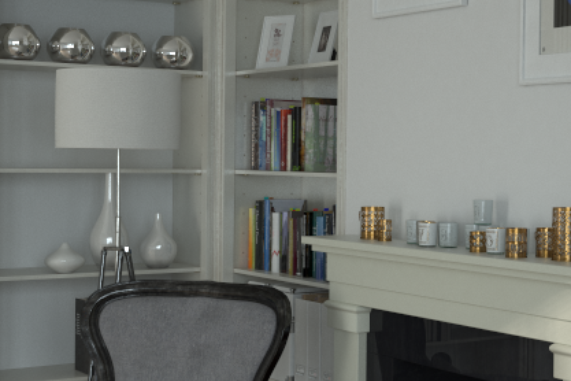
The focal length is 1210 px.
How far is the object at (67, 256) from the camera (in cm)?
475.2
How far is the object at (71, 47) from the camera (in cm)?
478.2
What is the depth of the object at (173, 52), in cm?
504.2
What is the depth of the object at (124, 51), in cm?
491.2
